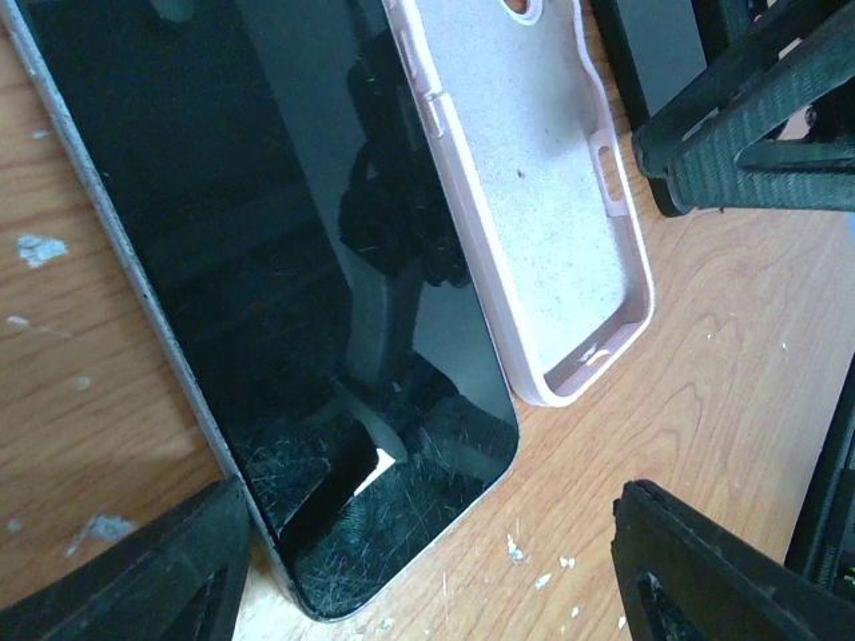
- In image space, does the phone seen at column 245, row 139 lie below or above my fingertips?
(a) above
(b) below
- a
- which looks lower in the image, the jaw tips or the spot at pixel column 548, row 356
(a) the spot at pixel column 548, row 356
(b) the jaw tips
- b
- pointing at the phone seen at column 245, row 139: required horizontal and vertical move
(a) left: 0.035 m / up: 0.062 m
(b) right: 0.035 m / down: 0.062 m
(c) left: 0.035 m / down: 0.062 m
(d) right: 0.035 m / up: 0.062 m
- a
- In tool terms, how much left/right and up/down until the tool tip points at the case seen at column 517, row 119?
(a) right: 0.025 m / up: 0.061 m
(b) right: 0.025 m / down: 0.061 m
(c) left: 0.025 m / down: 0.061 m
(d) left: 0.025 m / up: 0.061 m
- a
